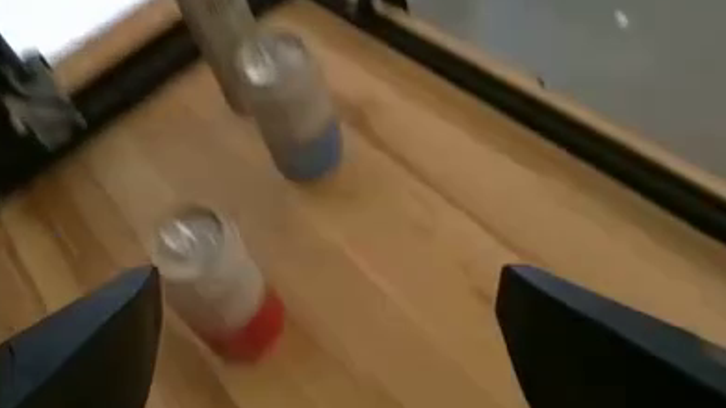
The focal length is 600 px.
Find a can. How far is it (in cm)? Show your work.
Pixel: (221, 297)
Opposite edges: (174, 310), (254, 262)
Span in pixels = sqrt((254 - 174)^2 + (310 - 262)^2) = 93 px
Real span: about 5.8 cm
Distance from the camera = focal length * real span / span in pixels = 600 * 5.8 / 93 = 37.4 cm
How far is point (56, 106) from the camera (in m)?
0.659
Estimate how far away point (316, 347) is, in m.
0.438
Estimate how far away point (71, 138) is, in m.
0.642
